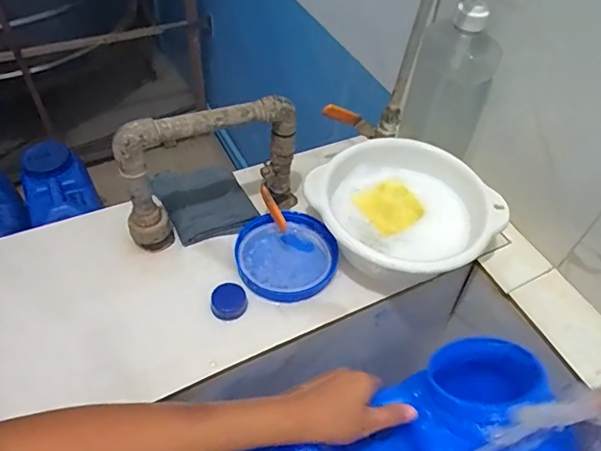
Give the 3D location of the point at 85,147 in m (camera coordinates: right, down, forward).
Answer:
(-0.792, -0.288, 1.806)

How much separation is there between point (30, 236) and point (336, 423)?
0.432 meters

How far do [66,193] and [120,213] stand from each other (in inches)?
32.83

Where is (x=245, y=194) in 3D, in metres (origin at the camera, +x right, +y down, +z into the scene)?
(-0.072, -0.041, 0.636)

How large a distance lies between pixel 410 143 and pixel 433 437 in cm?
35.1

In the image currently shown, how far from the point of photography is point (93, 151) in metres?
1.815

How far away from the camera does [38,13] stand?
59.22 inches

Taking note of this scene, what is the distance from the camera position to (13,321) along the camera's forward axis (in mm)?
561

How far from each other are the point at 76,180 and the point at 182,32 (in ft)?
2.367

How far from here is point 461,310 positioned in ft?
2.127

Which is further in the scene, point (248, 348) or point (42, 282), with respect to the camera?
point (42, 282)

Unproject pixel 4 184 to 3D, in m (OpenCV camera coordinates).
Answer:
(-0.777, -0.108, 1.299)

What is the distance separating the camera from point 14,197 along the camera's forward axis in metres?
1.296

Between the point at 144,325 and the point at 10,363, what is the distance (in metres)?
0.145

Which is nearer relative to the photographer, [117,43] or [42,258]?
[42,258]

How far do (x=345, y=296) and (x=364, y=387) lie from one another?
0.138m

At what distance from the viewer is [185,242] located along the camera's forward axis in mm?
594

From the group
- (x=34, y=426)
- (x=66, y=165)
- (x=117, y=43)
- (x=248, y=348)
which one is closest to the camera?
(x=34, y=426)

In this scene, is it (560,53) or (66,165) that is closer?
(560,53)

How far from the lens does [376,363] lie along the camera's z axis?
68.6 centimetres

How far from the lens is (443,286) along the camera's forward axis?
0.634 m

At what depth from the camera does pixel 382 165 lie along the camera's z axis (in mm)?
620

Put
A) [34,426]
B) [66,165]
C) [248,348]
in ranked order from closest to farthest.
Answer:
[34,426] < [248,348] < [66,165]
